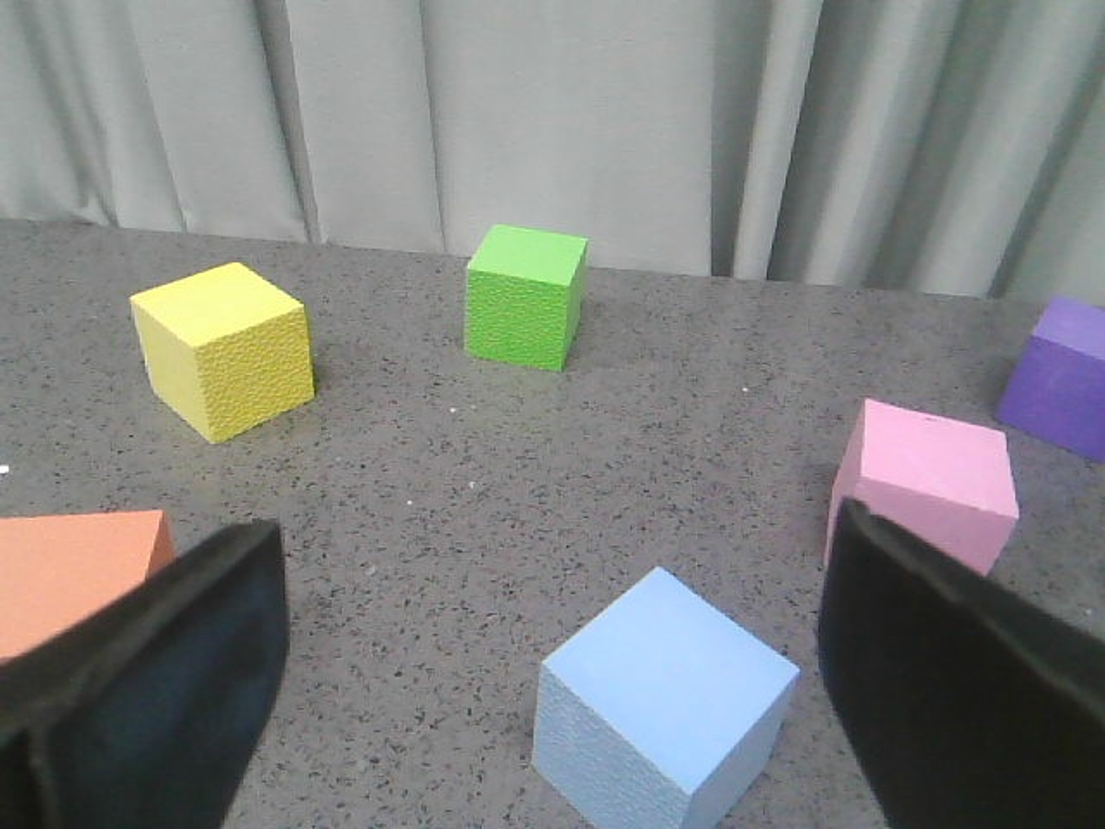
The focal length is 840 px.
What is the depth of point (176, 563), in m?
0.088
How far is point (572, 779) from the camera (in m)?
0.287
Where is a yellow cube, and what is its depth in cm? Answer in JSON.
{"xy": [225, 337], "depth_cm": 40.7}
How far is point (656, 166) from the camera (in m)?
0.577
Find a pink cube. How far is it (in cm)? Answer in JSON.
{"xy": [934, 474], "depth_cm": 36.2}
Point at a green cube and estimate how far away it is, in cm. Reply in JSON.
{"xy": [527, 275], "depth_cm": 47.5}
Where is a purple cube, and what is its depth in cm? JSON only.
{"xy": [1054, 401], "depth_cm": 47.2}
